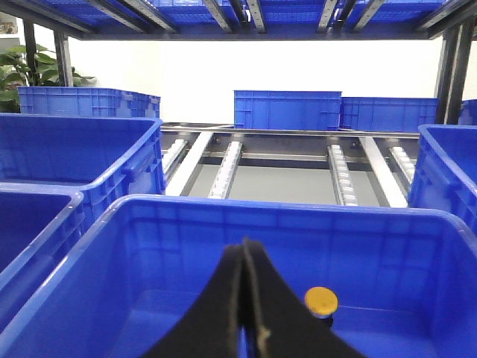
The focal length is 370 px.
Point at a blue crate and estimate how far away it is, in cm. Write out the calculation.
Position in the image: (261, 110)
Edges: (234, 109), (339, 111)
Size in pixels = sqrt((339 - 234)^2 + (111 - 109)^2) = 105 px
Actual size ≈ 41.2 cm
Depth = focal length * actual size / size in pixels = 370 * 41.2 / 105 = 145.2 cm
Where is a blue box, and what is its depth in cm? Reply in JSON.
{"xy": [105, 158], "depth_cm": 83.0}
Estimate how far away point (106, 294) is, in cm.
44.7
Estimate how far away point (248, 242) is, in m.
0.116
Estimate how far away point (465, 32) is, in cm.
165.0
